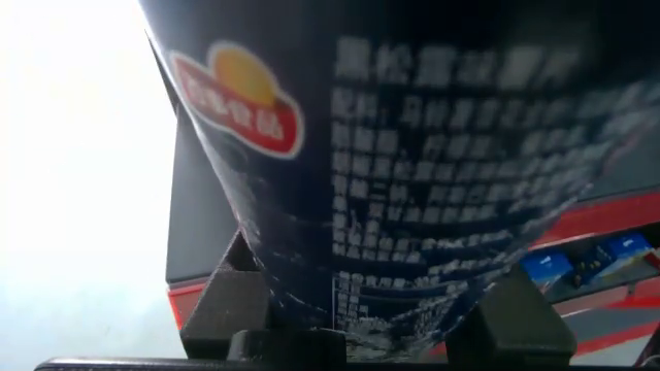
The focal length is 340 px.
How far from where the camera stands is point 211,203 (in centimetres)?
35.7

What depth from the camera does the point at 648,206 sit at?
40.3cm

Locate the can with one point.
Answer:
(414, 155)

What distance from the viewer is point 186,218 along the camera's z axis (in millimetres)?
341
